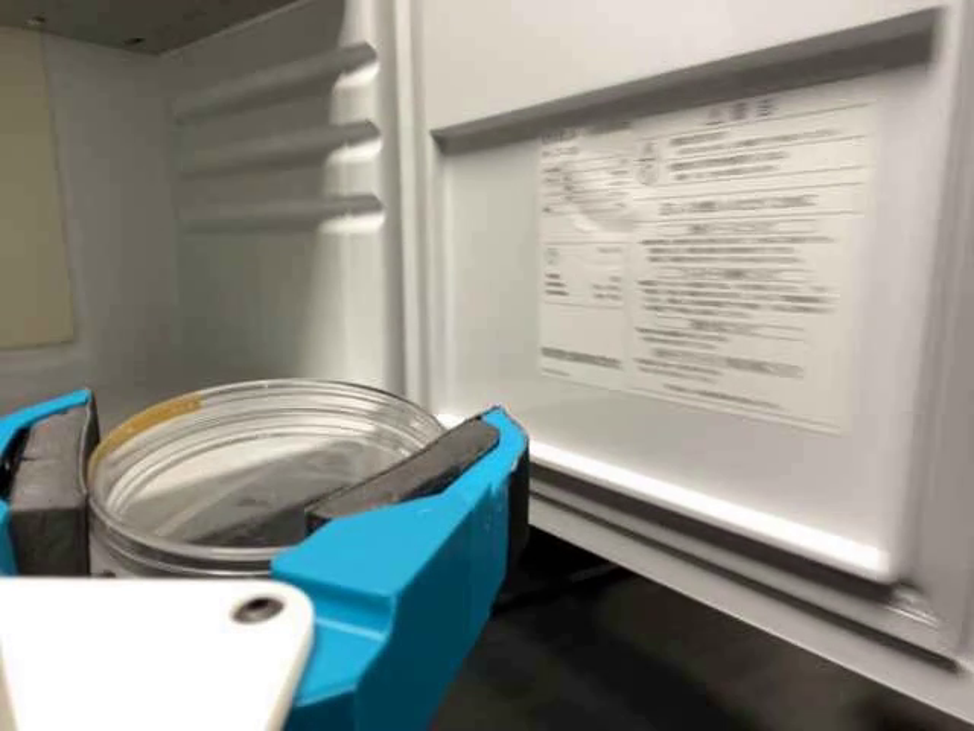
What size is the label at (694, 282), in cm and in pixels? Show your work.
Physical span ≈ 11.5 cm
Edge pixels: (683, 402), (711, 105)
Span in pixels = √((711 - 683)² + (402 - 105)²) = 298 px
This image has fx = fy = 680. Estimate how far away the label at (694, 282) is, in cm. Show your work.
Depth = focal length × physical span / span in pixels = 680 × 11.5 / 298 = 26.2 cm
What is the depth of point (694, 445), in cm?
28.0
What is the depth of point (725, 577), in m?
0.277
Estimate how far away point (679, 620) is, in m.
0.346
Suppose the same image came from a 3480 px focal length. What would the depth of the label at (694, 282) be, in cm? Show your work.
Depth = focal length × physical span / span in pixels = 3480 × 11.5 / 298 = 134.3 cm
